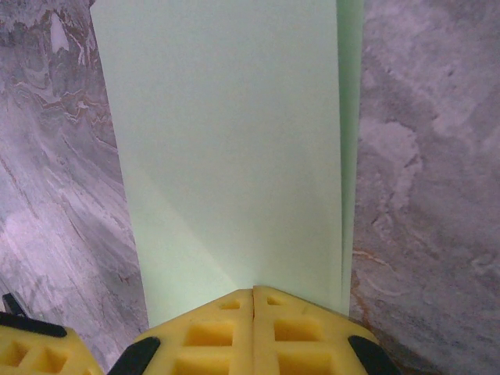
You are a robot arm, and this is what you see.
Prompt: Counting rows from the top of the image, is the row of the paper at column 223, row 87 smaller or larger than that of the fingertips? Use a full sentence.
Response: The row number is smaller for the paper at column 223, row 87.

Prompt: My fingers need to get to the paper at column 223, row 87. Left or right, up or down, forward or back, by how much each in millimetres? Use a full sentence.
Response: The end effector reaches the paper at column 223, row 87 with its fingertips after moving 9 mm left, 61 mm up and 18 mm forward.

